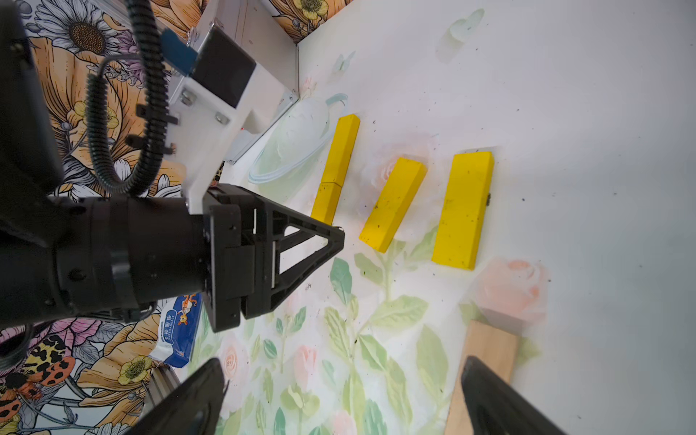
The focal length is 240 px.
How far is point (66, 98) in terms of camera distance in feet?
1.630

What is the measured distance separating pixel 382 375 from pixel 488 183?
0.181 m

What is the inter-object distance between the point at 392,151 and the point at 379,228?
9.3 centimetres

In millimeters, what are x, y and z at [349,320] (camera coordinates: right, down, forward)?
(9, 93, 260)

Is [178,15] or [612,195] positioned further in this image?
[178,15]

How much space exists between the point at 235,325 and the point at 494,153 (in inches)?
9.13

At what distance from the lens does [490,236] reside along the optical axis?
19.3 centimetres

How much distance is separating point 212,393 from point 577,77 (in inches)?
11.51

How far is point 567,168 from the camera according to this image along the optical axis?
0.174 metres

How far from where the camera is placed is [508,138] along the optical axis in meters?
0.204

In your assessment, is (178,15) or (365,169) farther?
(178,15)

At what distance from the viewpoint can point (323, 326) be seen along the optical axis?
0.922 feet

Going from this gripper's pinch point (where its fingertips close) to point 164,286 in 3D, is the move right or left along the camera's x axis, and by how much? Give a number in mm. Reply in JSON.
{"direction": "left", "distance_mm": 99}

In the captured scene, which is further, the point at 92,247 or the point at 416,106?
the point at 416,106

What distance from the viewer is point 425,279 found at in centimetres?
21.8

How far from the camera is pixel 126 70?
0.566m

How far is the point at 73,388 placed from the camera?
1.696 feet

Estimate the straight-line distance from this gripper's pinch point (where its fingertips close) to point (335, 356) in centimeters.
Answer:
18.2

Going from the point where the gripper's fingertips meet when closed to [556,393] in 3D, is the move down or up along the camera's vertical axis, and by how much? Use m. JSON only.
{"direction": "down", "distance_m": 0.043}

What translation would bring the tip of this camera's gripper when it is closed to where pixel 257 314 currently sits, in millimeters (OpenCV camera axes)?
(-52, 0, 56)

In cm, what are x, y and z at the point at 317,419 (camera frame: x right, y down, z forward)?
(-2.6, 18.8, 25.5)

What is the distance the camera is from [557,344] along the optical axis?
153mm

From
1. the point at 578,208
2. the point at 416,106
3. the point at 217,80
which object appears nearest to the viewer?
the point at 217,80

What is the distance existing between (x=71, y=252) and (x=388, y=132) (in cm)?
28.4

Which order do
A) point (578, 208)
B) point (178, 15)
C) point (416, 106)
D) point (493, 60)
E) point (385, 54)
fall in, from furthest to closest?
point (178, 15)
point (385, 54)
point (416, 106)
point (493, 60)
point (578, 208)

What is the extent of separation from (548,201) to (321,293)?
9.09 inches

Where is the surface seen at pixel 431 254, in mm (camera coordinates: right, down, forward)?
(82, 23, 221)
